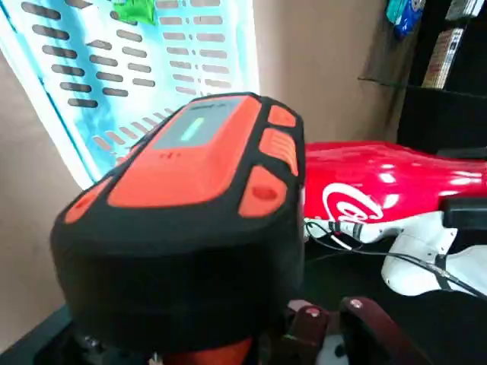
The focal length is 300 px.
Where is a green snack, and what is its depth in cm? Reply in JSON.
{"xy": [139, 11], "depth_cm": 38.2}
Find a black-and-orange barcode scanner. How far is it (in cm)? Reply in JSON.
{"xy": [178, 252], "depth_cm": 5.5}
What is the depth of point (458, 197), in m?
0.131
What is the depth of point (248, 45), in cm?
33.9
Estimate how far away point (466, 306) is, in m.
0.670
